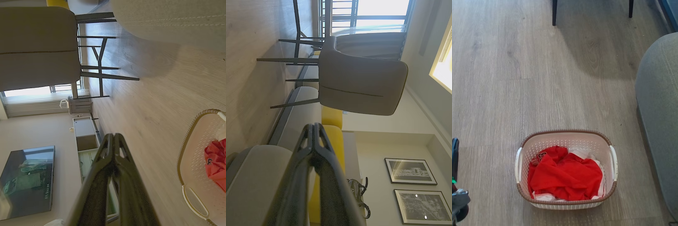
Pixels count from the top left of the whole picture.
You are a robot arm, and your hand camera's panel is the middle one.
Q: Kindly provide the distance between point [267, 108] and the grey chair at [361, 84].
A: 0.72 m
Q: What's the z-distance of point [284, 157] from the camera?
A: 0.69 m
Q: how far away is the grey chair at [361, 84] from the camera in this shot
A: 1.02 m
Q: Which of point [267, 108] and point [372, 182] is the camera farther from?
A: point [372, 182]
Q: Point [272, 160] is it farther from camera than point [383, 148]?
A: no
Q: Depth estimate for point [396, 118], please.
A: 3.27 m
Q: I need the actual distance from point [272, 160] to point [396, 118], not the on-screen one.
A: 2.99 m
